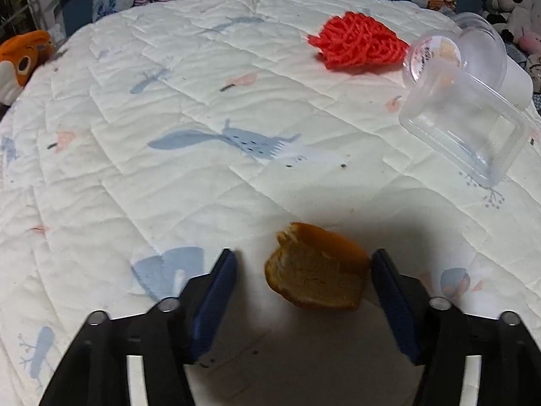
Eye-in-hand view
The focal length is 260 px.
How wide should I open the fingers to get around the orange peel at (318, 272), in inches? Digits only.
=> 1.7
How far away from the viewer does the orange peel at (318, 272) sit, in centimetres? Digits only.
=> 10.3
